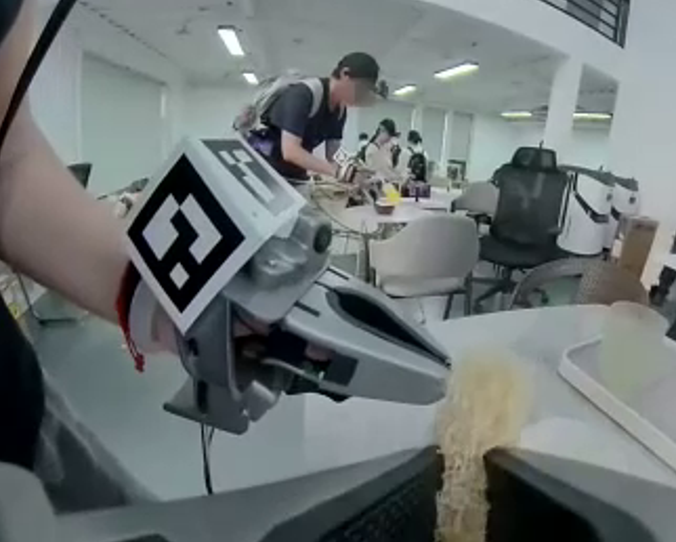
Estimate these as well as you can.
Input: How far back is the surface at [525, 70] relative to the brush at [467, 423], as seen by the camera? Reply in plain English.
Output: It's 2.98 m farther away.
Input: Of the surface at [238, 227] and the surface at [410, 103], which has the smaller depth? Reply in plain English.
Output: Pretty sure it's the surface at [238, 227].
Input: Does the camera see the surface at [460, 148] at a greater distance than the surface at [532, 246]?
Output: yes
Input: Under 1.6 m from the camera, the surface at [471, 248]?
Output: yes
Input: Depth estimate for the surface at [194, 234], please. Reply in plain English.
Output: It's about 0.14 m away.
